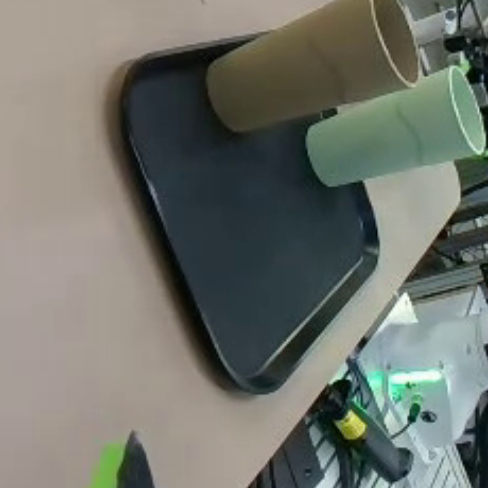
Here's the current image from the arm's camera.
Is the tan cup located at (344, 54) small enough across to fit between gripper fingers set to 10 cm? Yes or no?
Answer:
yes
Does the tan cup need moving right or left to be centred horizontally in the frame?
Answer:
left
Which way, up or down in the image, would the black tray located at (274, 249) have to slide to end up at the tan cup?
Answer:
up
